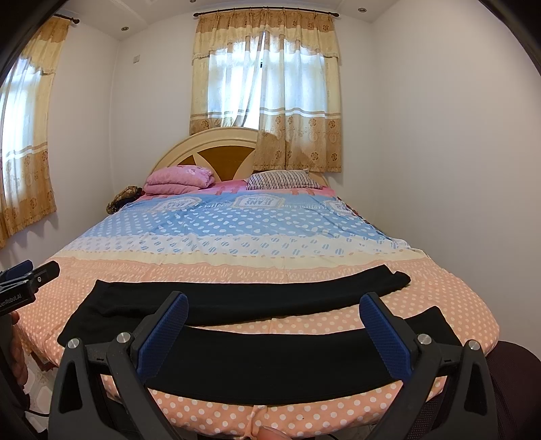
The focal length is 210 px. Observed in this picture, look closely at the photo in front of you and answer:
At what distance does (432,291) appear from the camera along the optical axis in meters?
0.38

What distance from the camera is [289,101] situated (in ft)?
5.47

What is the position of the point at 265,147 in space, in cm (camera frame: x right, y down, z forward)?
(-6.4, -79.5, 182.5)

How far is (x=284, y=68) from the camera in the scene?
1.54m

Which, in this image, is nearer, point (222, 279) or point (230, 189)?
point (222, 279)

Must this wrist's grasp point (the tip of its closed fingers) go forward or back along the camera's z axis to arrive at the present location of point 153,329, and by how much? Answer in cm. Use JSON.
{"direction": "back", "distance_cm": 5.7}

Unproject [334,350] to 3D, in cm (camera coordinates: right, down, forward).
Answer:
(10.3, 19.4, 29.6)

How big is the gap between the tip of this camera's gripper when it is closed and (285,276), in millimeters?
435

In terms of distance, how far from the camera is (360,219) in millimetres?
1042

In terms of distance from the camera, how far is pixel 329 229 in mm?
857

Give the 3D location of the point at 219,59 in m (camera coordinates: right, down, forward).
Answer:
(-0.523, -1.715, 1.482)

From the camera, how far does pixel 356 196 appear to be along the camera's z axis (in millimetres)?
2100

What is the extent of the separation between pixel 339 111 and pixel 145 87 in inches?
82.98

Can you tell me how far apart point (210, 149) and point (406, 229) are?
1978 millimetres

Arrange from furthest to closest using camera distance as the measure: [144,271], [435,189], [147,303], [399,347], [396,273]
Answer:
[435,189]
[144,271]
[396,273]
[147,303]
[399,347]

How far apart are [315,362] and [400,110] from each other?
2.02 meters

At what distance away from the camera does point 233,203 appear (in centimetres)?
123.1

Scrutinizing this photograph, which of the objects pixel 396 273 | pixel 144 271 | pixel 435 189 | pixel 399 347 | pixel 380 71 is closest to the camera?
pixel 399 347

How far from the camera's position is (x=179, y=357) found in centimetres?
28.7

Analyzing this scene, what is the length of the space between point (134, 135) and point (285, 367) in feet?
8.23

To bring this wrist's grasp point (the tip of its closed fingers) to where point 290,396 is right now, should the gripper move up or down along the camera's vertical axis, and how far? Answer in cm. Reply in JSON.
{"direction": "down", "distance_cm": 20.0}

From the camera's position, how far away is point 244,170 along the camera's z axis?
6.336ft

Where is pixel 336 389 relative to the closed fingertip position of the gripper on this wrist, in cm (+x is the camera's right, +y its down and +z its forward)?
(9.4, 19.5, 10.6)

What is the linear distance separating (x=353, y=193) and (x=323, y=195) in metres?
0.82

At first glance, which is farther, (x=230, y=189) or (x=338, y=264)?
(x=230, y=189)

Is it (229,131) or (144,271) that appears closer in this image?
(144,271)

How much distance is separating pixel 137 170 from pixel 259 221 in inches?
72.73
